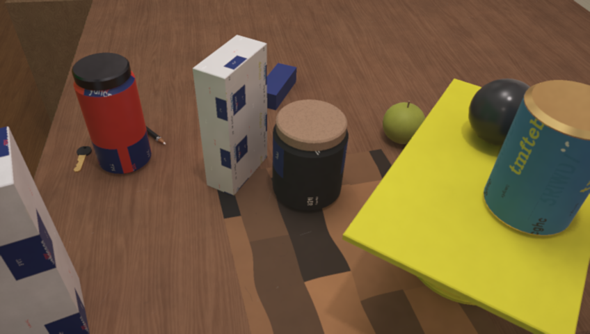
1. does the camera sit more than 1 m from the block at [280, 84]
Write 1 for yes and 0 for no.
0
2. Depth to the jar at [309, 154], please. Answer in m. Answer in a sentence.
It's 0.520 m away.
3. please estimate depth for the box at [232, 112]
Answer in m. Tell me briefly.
About 0.522 m from the camera.
